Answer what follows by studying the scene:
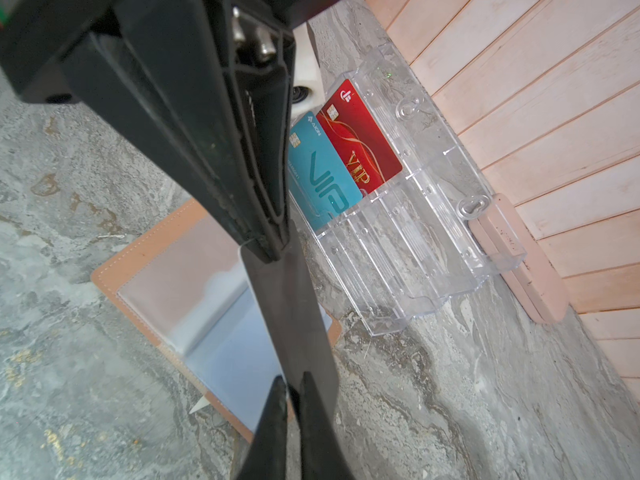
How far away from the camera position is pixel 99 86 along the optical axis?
60 mm

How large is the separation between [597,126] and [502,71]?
140mm

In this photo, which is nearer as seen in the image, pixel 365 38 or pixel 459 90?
pixel 365 38

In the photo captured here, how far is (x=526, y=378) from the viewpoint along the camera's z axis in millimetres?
355

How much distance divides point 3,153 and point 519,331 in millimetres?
539

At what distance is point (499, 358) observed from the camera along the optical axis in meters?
0.339

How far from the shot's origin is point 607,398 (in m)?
0.433

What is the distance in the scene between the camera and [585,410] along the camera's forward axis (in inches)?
15.53

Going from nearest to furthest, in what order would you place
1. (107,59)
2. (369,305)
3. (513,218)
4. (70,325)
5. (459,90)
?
(107,59)
(70,325)
(369,305)
(513,218)
(459,90)

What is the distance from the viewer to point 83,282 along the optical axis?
0.158 metres

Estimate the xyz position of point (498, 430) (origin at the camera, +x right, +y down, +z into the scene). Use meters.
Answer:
(0.185, 0.186, 0.303)

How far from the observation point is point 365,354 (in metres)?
0.248

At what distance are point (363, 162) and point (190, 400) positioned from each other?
0.218 metres

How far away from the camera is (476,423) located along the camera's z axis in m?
0.290

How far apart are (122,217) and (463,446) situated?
1.161ft

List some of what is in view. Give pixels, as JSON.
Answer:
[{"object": "black card", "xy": [287, 317]}]

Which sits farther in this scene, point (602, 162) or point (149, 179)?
point (602, 162)

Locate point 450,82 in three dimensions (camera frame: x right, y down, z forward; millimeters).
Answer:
(215, -246, 468)
